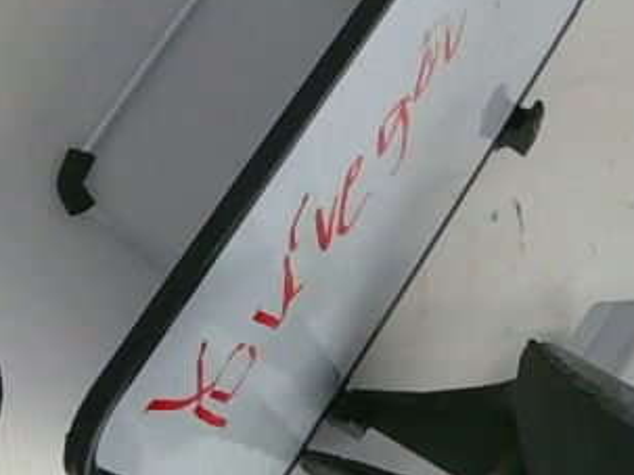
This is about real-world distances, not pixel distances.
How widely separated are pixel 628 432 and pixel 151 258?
0.922 ft

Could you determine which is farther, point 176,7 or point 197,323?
point 176,7

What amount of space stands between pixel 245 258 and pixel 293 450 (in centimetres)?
17.7

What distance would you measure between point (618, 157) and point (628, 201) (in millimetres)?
25

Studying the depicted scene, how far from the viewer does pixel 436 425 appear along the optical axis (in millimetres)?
378

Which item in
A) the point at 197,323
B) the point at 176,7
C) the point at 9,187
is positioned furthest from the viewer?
the point at 176,7

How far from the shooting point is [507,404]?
0.352 metres

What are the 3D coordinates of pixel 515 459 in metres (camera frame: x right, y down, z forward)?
(0.075, 0.085, 0.348)

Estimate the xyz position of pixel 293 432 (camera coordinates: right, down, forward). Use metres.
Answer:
(-0.010, 0.076, 0.348)

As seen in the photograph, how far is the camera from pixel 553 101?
0.469m

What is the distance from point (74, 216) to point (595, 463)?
27.0 cm

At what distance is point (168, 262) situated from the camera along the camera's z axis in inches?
14.54

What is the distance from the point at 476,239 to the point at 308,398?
0.150 meters

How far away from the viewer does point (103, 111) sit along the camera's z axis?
353 mm

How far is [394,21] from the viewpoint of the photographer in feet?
0.713

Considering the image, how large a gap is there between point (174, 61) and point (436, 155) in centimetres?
11.7

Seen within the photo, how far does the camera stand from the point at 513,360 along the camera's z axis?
1.526ft

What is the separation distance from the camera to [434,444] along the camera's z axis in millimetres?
381

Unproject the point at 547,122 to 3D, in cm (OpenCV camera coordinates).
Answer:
(11.6, -5.8, 46.7)

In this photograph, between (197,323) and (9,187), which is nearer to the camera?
(197,323)

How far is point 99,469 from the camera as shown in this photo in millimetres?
190

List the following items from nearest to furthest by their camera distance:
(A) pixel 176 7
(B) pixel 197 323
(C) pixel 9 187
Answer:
(B) pixel 197 323 → (C) pixel 9 187 → (A) pixel 176 7
